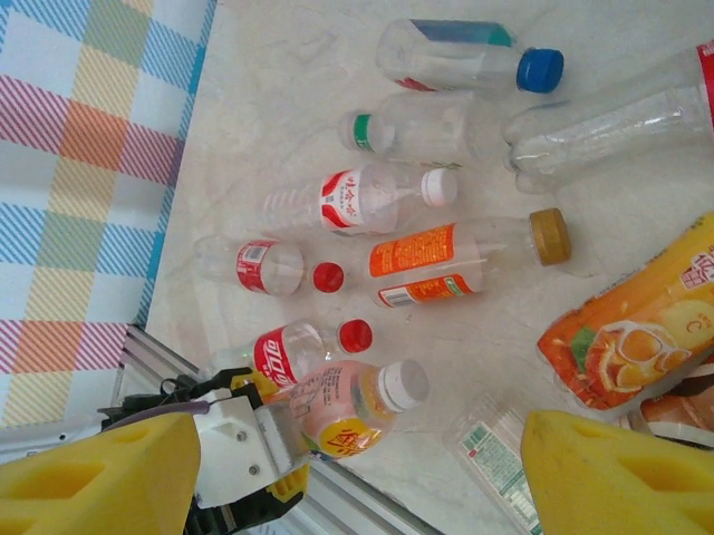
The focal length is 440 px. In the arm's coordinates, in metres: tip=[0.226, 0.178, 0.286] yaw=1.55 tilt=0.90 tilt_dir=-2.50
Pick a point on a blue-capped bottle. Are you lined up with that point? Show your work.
Blue-capped bottle: pixel (422, 55)
Going straight down, the gripper lands at: (584, 385)
Gap right in the image ≈ -0.098 m
Gap up in the image ≈ 0.276 m
Image right, in the arm's axes = (cos(yaw), sin(yaw)) = (cos(1.55), sin(1.55)) = (0.021, 1.000)
Image up, in the arm's axes = (-sin(yaw), cos(yaw)) = (-1.000, 0.021)
Move = gap right × image right + gap up × image up = -0.098 × (0.021, 1.000) + 0.276 × (-1.000, 0.021) = (-0.278, -0.092) m
New position = tip + move = (0.226, 0.178) + (-0.278, -0.092) = (-0.052, 0.086) m
Distance to move = √((-0.278)² + (-0.092)²) = 0.293 m
Lined up (within 0.02 m)? 0.293 ≥ 0.02, so no
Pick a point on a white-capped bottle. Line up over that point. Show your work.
White-capped bottle: pixel (375, 197)
Going straight down, the gripper lands at: (584, 385)
Gap right in the image ≈ -0.150 m
Gap up in the image ≈ 0.158 m
Image right, in the arm's axes = (cos(yaw), sin(yaw)) = (cos(1.55), sin(1.55)) = (0.021, 1.000)
Image up, in the arm's axes = (-sin(yaw), cos(yaw)) = (-1.000, 0.021)
Move = gap right × image right + gap up × image up = -0.150 × (0.021, 1.000) + 0.158 × (-1.000, 0.021) = (-0.161, -0.147) m
New position = tip + move = (0.226, 0.178) + (-0.161, -0.147) = (0.065, 0.031) m
Distance to move = √((-0.161)² + (-0.147)²) = 0.218 m
Lined up to begin with (within 0.02 m)? 0.218 ≥ 0.02, so no
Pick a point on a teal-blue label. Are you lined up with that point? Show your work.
Teal-blue label: pixel (437, 30)
Going straight down, the gripper lands at: (584, 385)
Gap right in the image ≈ -0.080 m
Gap up in the image ≈ 0.290 m
Image right, in the arm's axes = (cos(yaw), sin(yaw)) = (cos(1.55), sin(1.55)) = (0.021, 1.000)
Image up, in the arm's axes = (-sin(yaw), cos(yaw)) = (-1.000, 0.021)
Move = gap right × image right + gap up × image up = -0.080 × (0.021, 1.000) + 0.290 × (-1.000, 0.021) = (-0.292, -0.074) m
New position = tip + move = (0.226, 0.178) + (-0.292, -0.074) = (-0.066, 0.104) m
Distance to move = √((-0.292)² + (-0.074)²) = 0.301 m
Lined up (within 0.02 m)? 0.301 ≥ 0.02, so no
